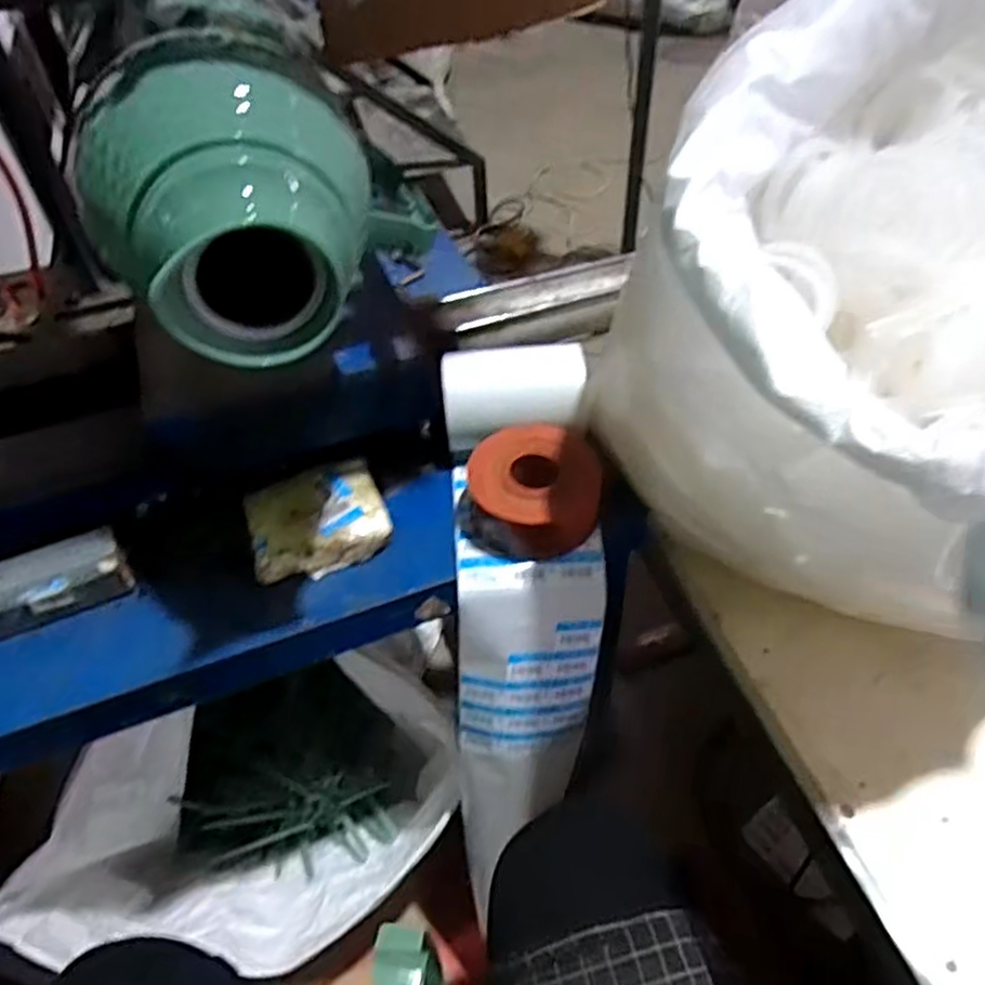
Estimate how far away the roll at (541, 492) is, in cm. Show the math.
Edge pixels: (465, 491), (604, 491)
Physical size: about 10.7 cm
Size in the image = 604 - 465 = 139 px
Focal length: about 770 px
Distance = focal length * physical size / size in the image = 770 * 10.7 / 139 = 59.3 cm
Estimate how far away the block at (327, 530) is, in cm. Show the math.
Edge pixels: (250, 548), (384, 499)
Physical size: about 10.8 cm
Size in the image = sqrt((384 - 250)^2 + (548 - 499)^2) = 143 px
Distance = focal length * physical size / size in the image = 770 * 10.8 / 143 = 58.2 cm
